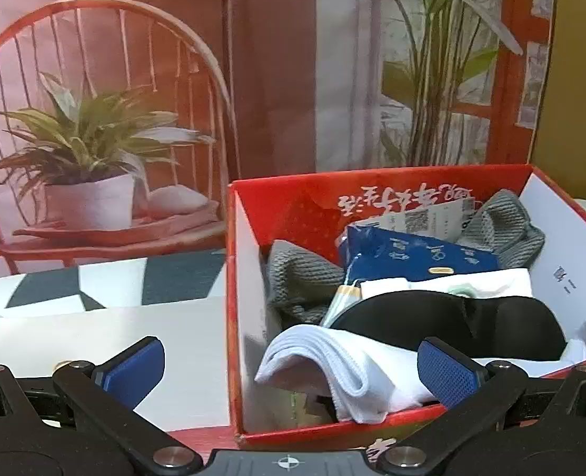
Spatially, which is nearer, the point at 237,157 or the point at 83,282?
the point at 83,282

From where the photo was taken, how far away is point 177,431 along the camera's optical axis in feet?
0.88

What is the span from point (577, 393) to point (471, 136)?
0.56m

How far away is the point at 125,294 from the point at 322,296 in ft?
0.72

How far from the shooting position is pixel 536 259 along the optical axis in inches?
12.87

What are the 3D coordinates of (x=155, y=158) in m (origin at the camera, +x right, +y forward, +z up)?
(-0.185, 0.497, 0.108)

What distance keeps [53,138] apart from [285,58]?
12.91 inches

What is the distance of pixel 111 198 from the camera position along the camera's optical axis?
0.52m

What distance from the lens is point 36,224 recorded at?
1.698ft

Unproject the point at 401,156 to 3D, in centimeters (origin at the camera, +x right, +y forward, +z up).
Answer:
(16.3, 56.5, 12.2)

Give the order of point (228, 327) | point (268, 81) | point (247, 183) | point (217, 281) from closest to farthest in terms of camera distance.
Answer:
point (228, 327), point (247, 183), point (217, 281), point (268, 81)

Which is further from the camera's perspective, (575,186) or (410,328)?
(575,186)

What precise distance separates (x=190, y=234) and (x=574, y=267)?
494mm

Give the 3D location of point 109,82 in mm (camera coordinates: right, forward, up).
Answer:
(-230, 427, 196)

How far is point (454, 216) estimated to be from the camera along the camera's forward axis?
36.3cm

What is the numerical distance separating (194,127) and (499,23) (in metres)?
0.46

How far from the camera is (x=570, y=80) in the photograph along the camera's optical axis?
0.50m

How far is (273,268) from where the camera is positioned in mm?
321

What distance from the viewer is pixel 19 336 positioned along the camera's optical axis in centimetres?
34.1

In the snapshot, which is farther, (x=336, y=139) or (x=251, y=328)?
(x=336, y=139)

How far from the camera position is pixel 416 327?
0.22 metres

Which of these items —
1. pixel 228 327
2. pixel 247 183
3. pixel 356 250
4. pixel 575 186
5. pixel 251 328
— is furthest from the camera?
pixel 575 186

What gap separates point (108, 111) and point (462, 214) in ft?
1.43
